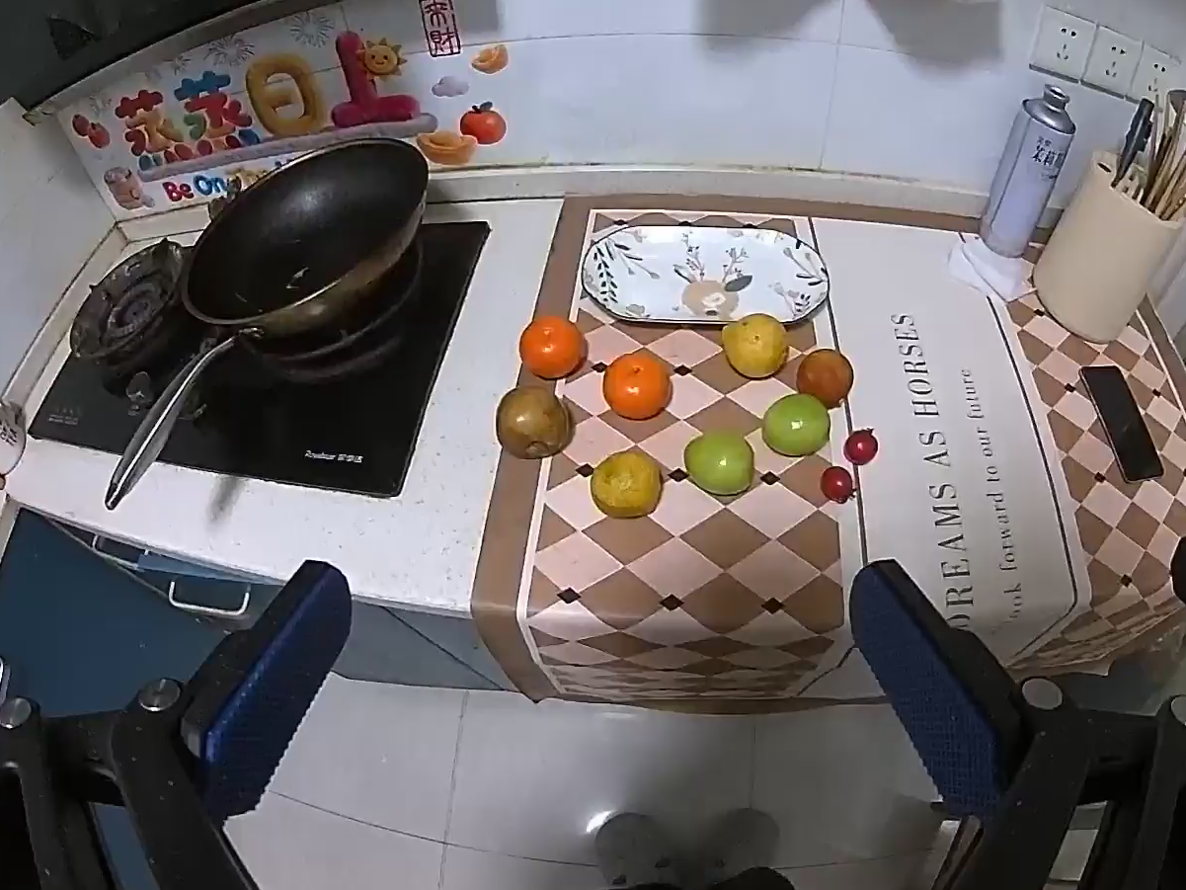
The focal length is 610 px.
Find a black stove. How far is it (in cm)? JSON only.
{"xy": [339, 426], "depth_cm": 59.5}
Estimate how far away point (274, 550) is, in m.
0.517
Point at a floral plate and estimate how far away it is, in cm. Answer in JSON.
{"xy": [646, 275], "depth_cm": 68.9}
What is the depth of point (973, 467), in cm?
51.1
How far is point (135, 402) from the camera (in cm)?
63.2
